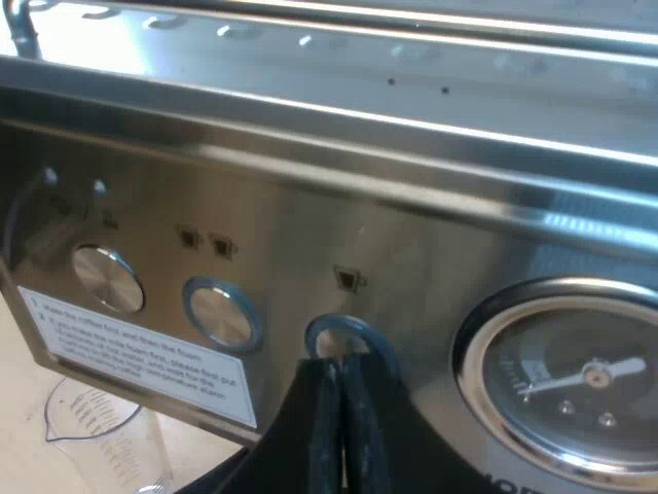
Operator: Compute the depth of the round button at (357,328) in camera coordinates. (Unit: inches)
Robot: 4.6 inches
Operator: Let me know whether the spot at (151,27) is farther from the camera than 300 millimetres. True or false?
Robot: false
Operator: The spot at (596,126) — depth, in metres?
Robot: 0.085 metres
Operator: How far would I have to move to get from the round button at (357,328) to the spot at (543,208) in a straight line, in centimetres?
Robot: 4.4 centimetres
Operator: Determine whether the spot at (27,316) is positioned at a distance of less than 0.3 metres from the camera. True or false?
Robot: true
